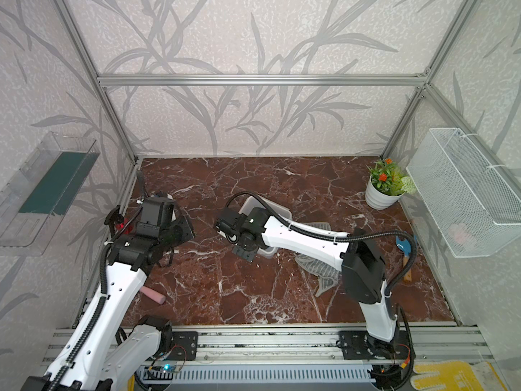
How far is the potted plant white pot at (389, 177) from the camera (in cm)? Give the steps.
Actual span ≈ 15.6 cm
Opposite edges: (374, 161), (404, 193)
Apparent span = √((404 − 374)² + (193 − 161)²) = 44 px
Focal length ≈ 260 px
Distance = focal length × actual span ÷ apparent span = 260 × 15.6 ÷ 44 = 92.2 cm
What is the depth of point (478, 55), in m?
0.777
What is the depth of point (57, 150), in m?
0.788
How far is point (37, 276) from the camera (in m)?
0.720
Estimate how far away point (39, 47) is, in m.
0.724
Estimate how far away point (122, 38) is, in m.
0.866
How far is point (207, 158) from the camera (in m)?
1.220
